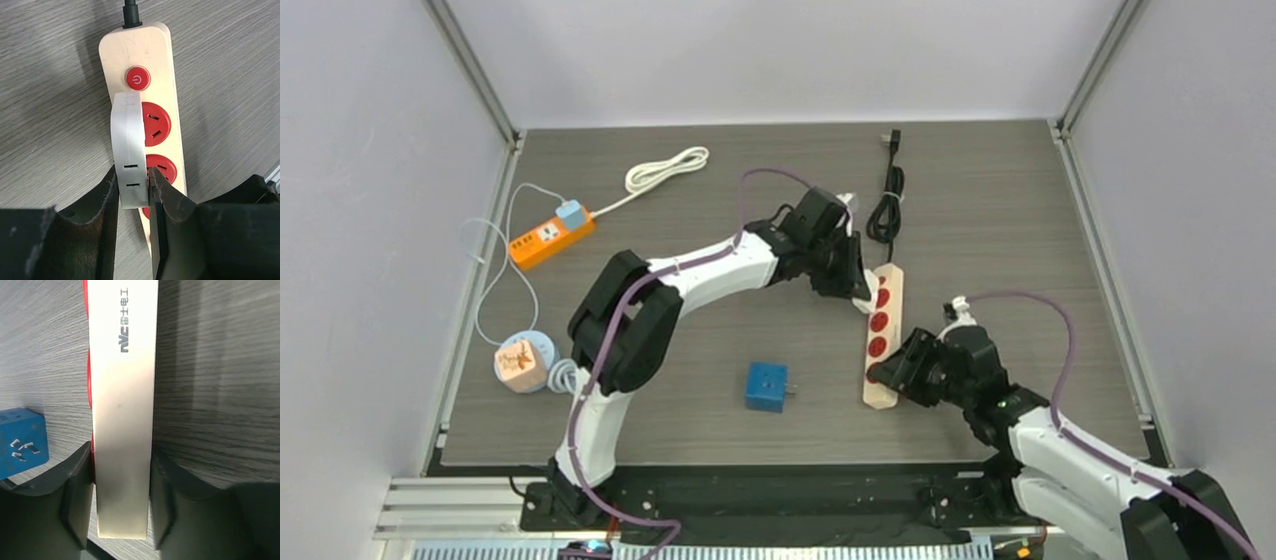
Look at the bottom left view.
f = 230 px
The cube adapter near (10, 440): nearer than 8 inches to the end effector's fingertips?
Yes.

